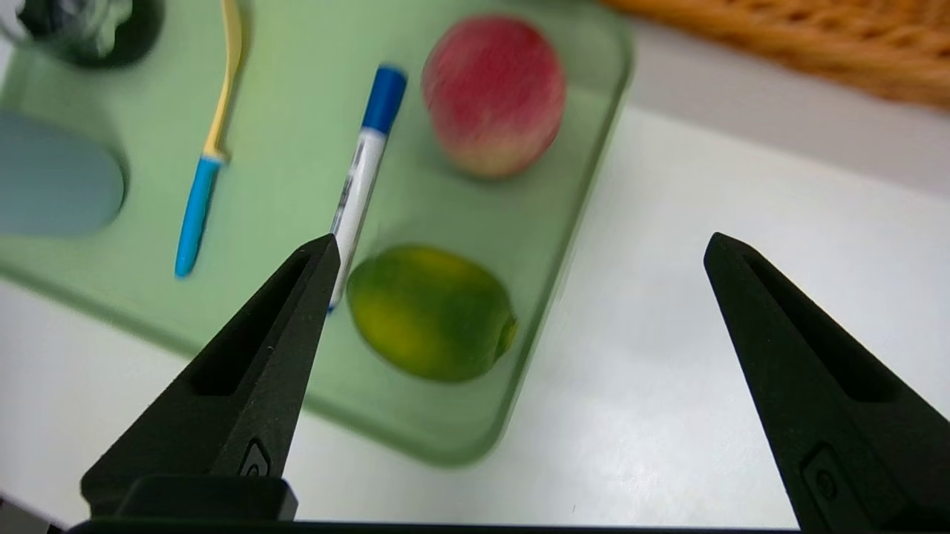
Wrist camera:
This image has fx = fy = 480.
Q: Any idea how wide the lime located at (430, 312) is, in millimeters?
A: 85
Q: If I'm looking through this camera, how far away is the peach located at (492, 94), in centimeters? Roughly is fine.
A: 21
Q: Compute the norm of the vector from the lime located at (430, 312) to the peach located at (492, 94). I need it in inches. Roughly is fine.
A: 4
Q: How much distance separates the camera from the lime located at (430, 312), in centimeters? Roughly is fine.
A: 22
